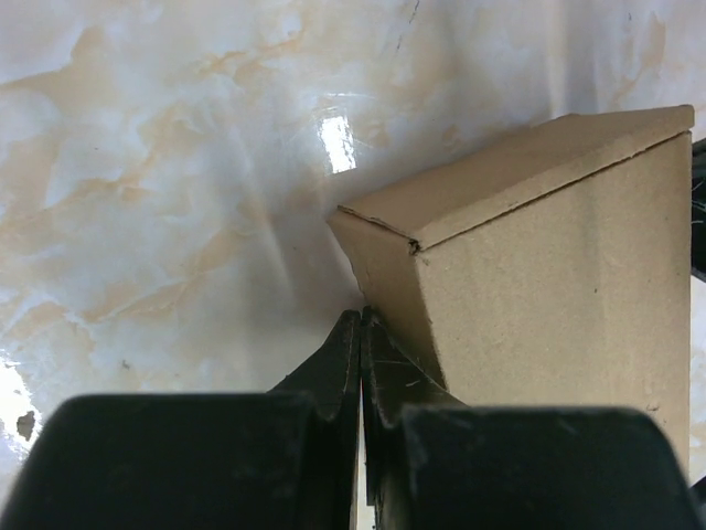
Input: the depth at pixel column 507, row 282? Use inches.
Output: 4.2 in
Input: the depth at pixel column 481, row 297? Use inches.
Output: 4.2 in
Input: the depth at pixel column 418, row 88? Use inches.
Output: 5.6 in
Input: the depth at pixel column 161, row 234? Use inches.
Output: 4.8 in
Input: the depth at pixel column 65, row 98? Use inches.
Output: 4.2 in
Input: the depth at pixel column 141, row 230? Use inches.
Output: 4.7 in
